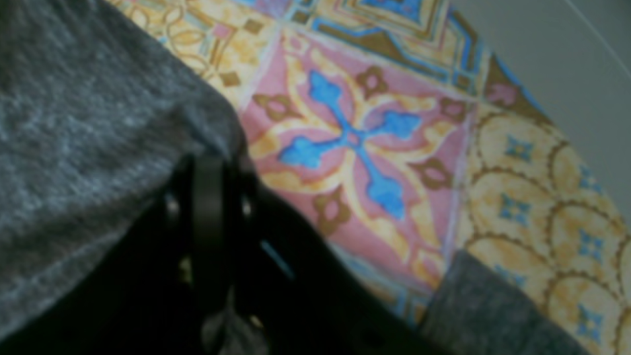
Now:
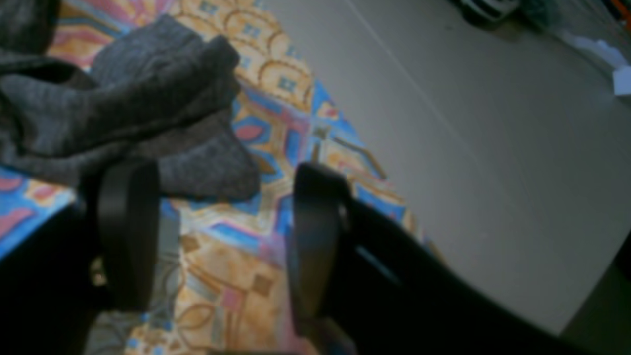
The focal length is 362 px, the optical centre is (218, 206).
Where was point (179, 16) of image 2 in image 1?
[480, 230]
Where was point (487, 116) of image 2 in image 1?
out of view
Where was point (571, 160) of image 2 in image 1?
out of view
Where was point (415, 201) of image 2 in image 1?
out of view
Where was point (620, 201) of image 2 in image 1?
out of view
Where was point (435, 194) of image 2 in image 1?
out of view
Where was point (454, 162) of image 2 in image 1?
out of view
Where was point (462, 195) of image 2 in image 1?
out of view
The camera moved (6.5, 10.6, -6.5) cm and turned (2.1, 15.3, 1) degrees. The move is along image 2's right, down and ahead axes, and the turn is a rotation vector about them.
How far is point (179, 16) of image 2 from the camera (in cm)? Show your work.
In image 1: (480, 230)
Lens distortion: small
With the camera's turn undone = (480, 230) rotated by (-2.1, -15.3, -1) degrees = (355, 236)
Parallax in y = 236 - 16 = 220 px
Pixels from centre = 236 - 206 = 30 px
Depth = (focal length * move down - pixels from centre * move ahead) / parallax = (362 * 10.6 - 30 * (-6.5)) / 220 = (3837.2 - (-195)) / 220 = 4032.2 / 220 = 18.3 cm
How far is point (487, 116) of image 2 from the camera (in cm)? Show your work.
In image 1: out of view, so can't triangulate
Estimated depth ~ 23.6 cm
